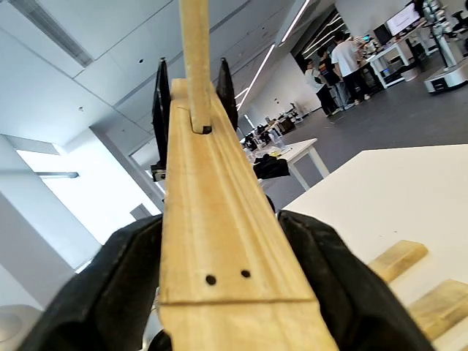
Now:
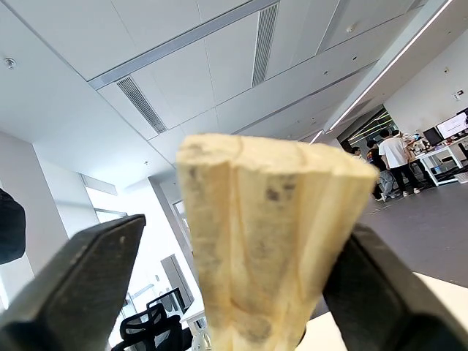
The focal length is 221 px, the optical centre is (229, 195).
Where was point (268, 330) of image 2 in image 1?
out of view
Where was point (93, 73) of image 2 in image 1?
out of view
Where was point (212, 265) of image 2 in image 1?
moved
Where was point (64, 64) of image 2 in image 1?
out of view
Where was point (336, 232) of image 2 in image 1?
moved
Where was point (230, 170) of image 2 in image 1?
moved
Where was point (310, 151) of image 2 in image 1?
moved
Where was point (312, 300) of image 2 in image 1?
moved
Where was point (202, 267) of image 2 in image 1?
moved
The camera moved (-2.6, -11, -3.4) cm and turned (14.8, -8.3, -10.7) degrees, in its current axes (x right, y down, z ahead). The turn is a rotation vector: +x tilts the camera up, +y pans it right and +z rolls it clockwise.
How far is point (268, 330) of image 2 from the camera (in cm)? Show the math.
Same point in image 1: out of view, so can't triangulate
Estimated depth: about 8.3 cm
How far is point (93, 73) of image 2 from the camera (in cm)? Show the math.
Same point in image 1: out of view, so can't triangulate
Estimated depth: about 170.2 cm
